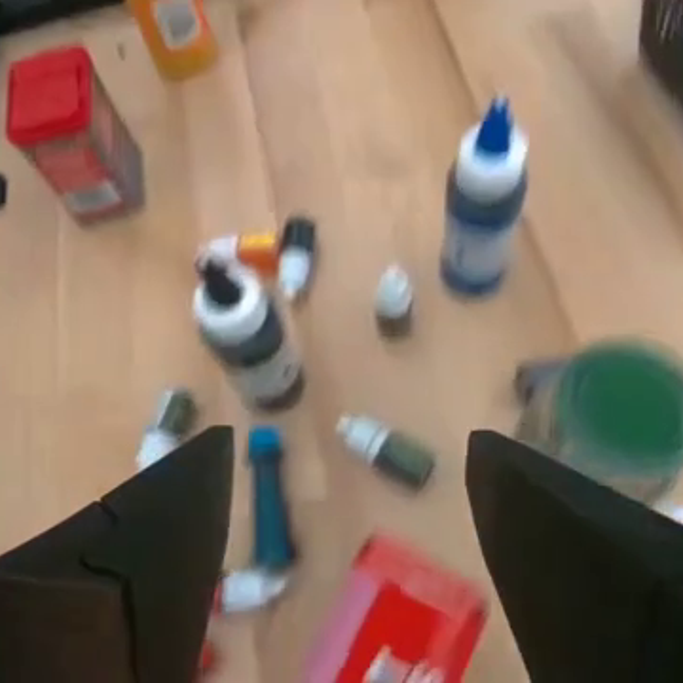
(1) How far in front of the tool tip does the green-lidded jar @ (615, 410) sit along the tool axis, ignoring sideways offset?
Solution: 2.9 inches forward.
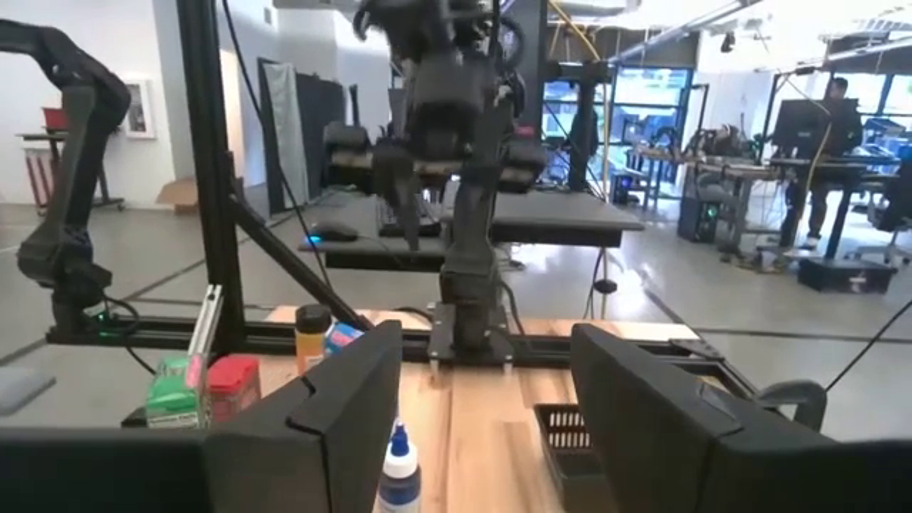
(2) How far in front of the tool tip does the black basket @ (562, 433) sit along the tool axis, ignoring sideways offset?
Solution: 12.2 inches forward.
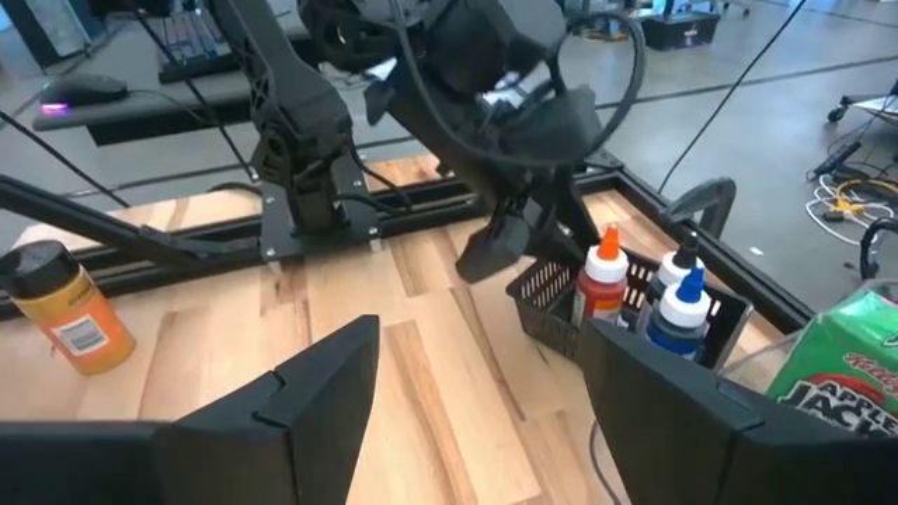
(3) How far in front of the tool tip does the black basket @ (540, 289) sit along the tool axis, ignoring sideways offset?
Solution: 10.6 inches forward.
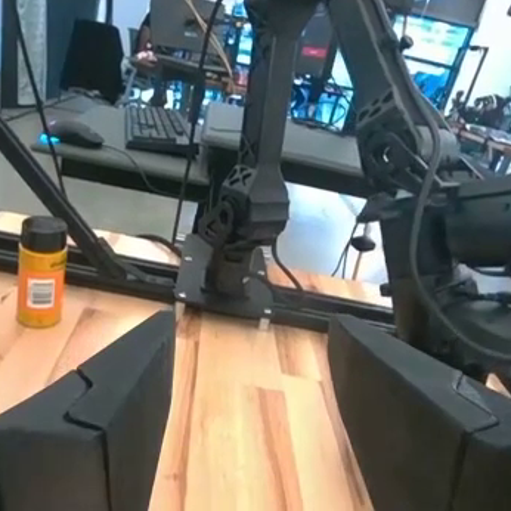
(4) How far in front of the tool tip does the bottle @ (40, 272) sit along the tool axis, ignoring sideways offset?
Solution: 13.7 inches forward.
